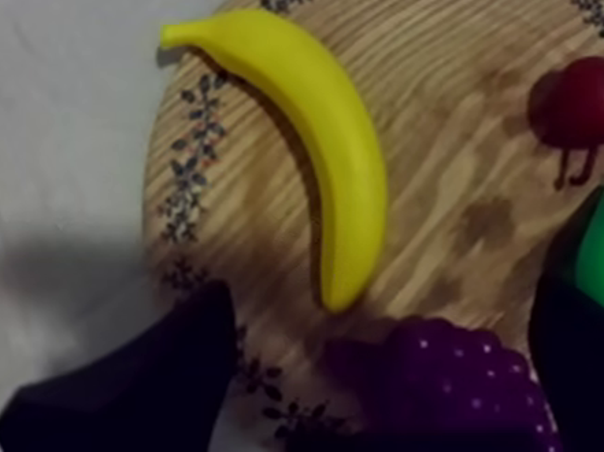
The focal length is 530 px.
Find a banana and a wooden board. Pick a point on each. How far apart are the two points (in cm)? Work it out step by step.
Banana: at (259, 47), depth ≈ 21.9 cm
Wooden board: at (448, 17), depth ≈ 27.8 cm
Offset across the image ≈ 9.7 cm
Depth offset = 27.8 - 21.9 = 5.9 cm
Distance = √(offset across the image² + depth offset²) = √(9.7² + 5.9²) = 11.4 cm
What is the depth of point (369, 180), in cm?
22.5
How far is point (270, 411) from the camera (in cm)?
23.6
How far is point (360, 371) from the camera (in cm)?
23.5
